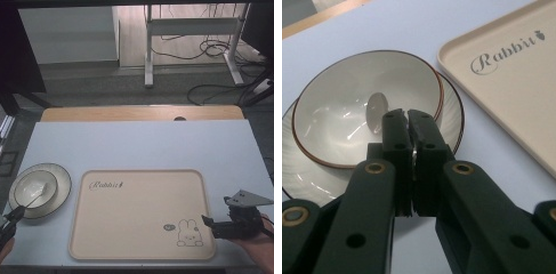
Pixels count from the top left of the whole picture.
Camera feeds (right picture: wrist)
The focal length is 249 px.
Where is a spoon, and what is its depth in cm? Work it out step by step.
Location: (378, 105)
Edge pixels: (369, 129), (381, 94)
Size in the image = sqrt((381 - 369)**2 + (129 - 94)**2) = 37 px
Actual size ~ 3.4 cm
Depth = focal length * actual size / size in the image = 249 * 3.4 / 37 = 22.9 cm
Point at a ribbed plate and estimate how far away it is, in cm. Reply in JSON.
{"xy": [288, 166], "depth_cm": 22.8}
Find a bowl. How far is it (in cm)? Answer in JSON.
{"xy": [335, 122], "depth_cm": 22.3}
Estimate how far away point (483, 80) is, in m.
0.269
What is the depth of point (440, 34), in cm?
34.1
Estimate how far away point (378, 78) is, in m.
0.226
